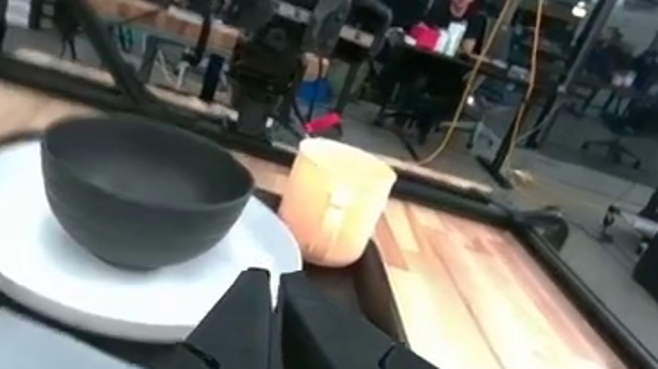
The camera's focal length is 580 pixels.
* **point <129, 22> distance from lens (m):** 1.53
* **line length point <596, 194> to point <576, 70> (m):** 0.96
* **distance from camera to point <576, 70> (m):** 4.87
